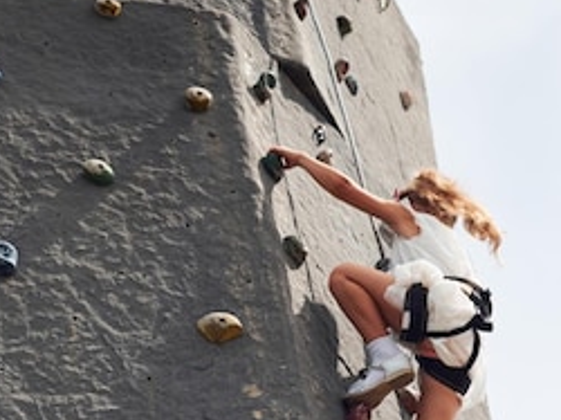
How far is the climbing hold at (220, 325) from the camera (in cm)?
453.9
